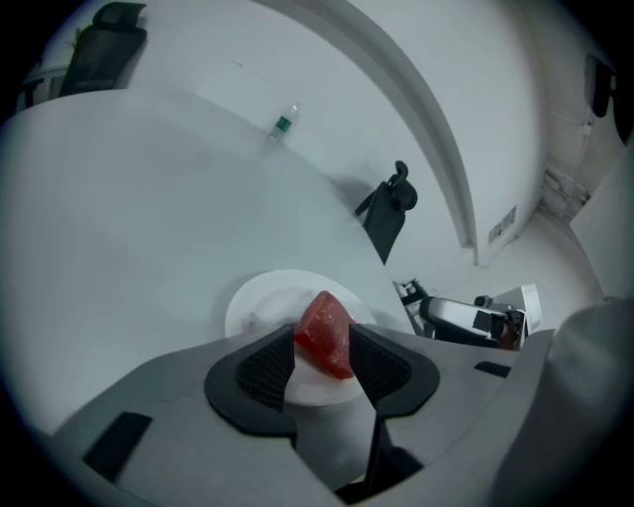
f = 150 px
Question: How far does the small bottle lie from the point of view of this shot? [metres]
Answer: about 0.553 meters

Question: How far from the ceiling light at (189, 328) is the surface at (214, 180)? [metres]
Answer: I don't see the ceiling light anywhere in the frame.

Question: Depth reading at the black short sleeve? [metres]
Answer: There isn't a black short sleeve in this view.

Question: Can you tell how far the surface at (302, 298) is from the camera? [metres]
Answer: about 0.134 meters

